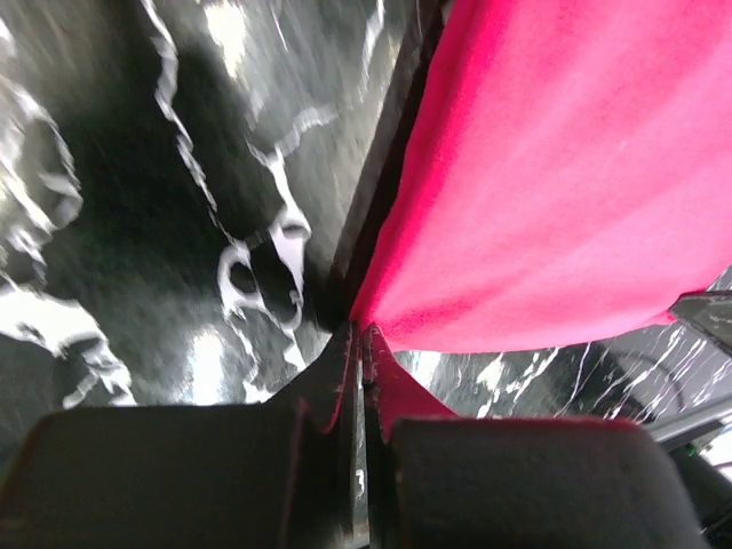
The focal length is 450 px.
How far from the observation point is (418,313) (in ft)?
0.49

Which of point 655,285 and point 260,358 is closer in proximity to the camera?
point 260,358

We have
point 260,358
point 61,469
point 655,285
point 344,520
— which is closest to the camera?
point 61,469

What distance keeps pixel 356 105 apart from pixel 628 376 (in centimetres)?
29.3

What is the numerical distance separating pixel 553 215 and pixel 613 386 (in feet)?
0.69

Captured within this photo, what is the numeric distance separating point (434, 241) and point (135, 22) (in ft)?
0.29

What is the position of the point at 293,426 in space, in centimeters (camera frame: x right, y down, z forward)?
(-0.6, 1.2, 3.6)

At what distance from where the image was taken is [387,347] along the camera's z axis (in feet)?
0.40

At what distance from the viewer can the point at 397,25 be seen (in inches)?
4.04

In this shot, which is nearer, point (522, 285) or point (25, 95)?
point (25, 95)

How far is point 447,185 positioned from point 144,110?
0.244ft

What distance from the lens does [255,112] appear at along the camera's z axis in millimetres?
100

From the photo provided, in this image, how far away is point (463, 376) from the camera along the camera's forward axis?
0.21m

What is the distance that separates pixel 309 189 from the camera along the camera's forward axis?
116 millimetres

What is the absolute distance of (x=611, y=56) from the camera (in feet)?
0.40

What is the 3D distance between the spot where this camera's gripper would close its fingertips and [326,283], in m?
0.02

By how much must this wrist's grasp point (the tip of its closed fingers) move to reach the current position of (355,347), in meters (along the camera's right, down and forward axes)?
(-0.002, -0.001, -0.028)

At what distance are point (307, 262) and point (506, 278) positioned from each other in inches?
2.85

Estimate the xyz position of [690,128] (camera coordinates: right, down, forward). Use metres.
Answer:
(0.113, -0.052, 0.154)

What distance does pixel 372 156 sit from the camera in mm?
119

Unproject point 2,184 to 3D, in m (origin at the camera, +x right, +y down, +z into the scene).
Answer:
(-0.071, -0.018, 0.086)

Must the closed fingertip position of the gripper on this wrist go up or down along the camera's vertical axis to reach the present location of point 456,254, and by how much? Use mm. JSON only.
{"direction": "up", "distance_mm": 27}

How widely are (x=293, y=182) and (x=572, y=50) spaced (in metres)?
0.08

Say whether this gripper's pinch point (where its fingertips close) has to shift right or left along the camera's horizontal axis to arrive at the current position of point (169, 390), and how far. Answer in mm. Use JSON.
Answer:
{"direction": "left", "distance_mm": 57}

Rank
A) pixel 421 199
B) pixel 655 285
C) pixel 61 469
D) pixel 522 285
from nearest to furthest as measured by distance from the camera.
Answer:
pixel 61 469 < pixel 421 199 < pixel 522 285 < pixel 655 285

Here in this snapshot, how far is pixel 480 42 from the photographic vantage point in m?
0.10
